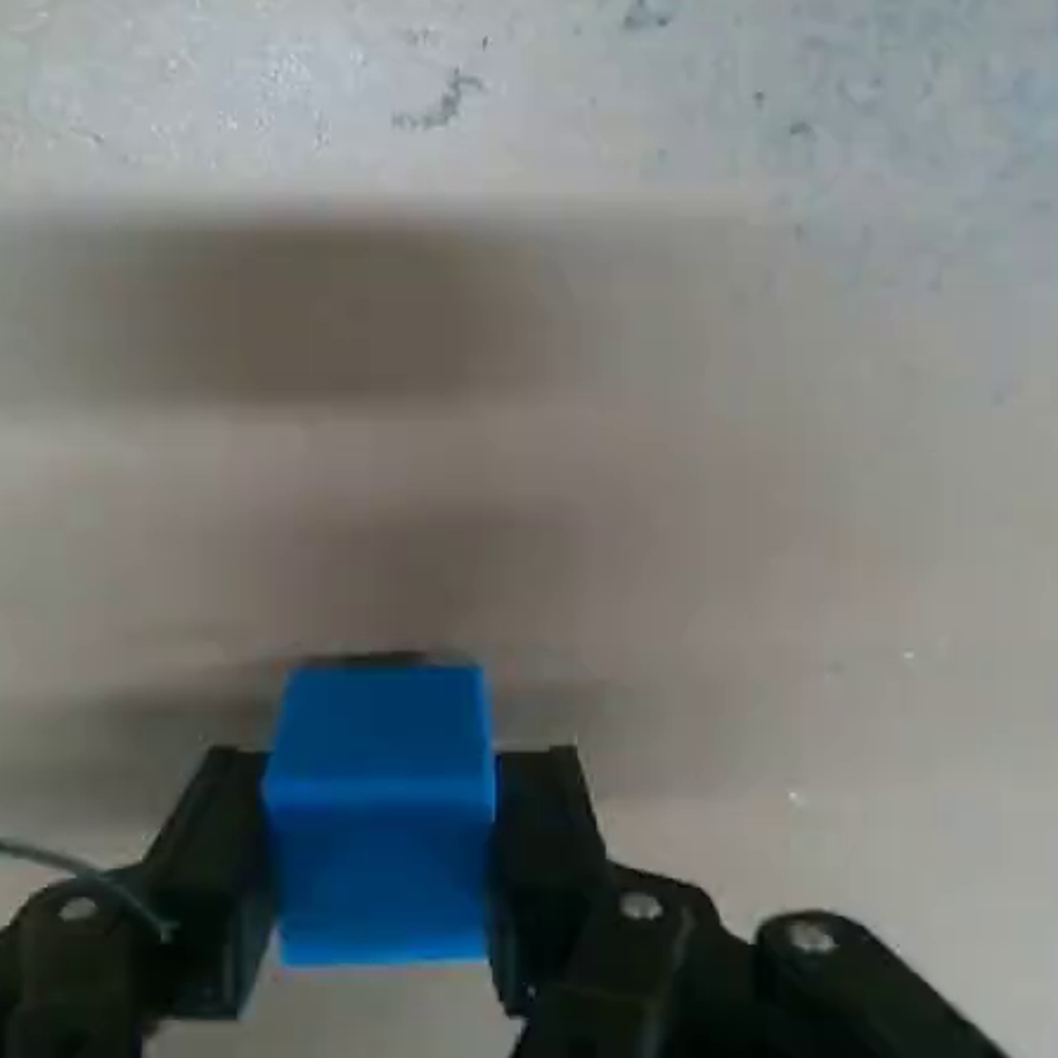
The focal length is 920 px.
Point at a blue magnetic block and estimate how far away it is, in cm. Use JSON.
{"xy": [382, 815], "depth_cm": 12.5}
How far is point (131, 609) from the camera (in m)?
0.164
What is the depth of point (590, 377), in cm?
16.0
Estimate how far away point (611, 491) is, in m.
0.168
